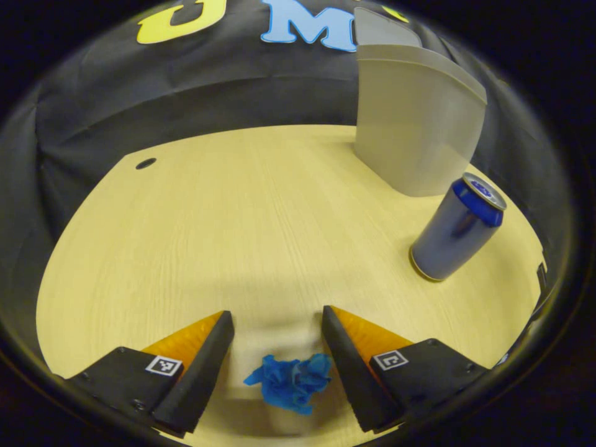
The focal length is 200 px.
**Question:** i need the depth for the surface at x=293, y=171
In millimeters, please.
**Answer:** 319 millimeters.

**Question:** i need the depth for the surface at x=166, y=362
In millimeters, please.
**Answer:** 53 millimeters.

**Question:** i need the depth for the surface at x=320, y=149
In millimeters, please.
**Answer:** 398 millimeters.

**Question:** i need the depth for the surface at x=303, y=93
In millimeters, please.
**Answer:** 545 millimeters.

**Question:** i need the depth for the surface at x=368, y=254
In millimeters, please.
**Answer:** 204 millimeters.

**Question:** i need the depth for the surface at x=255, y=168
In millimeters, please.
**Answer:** 321 millimeters.

